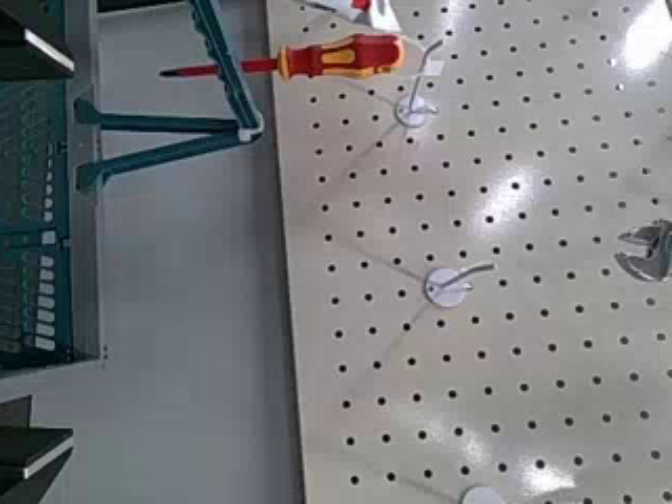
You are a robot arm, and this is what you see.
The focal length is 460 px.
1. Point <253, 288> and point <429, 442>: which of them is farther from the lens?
point <253, 288>
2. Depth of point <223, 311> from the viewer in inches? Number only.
16.9
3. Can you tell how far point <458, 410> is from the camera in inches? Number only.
14.8
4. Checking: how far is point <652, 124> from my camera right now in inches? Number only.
17.4
